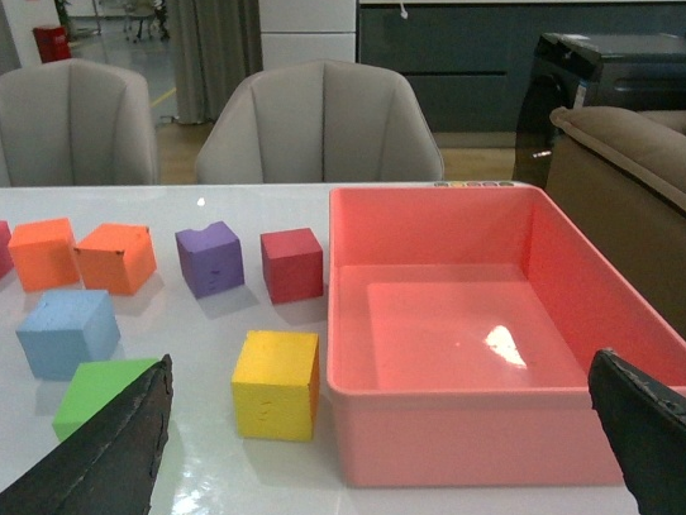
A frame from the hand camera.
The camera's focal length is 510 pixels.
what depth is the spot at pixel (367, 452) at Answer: 34.8 centimeters
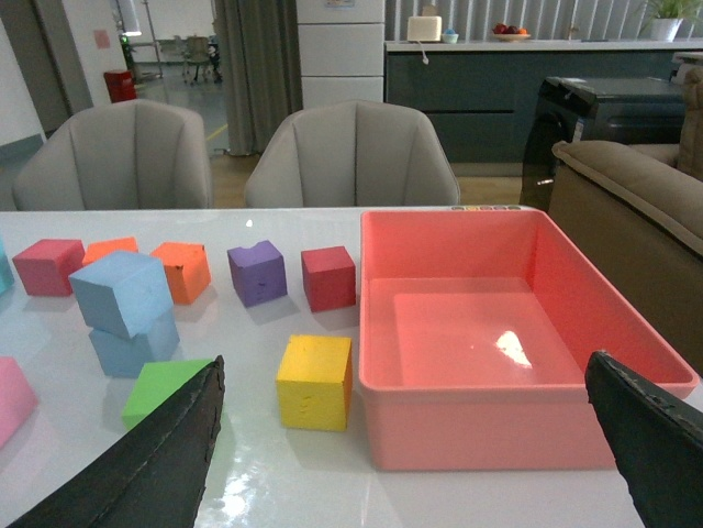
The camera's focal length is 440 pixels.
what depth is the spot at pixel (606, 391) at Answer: 9.1 centimeters
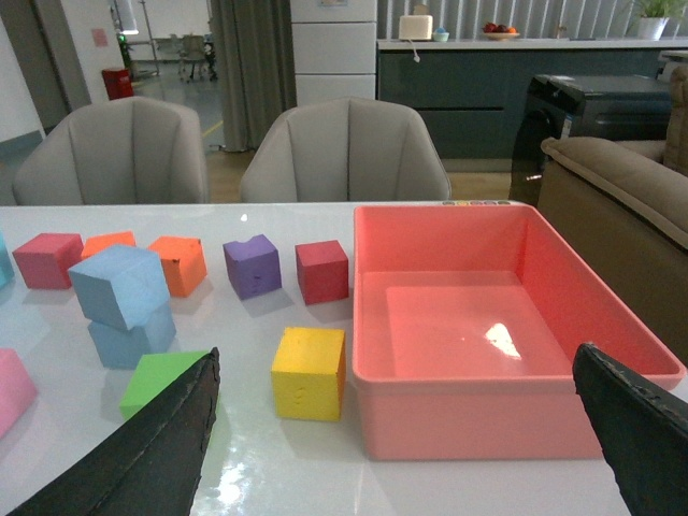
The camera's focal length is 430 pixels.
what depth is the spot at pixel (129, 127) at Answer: 105.9 centimeters
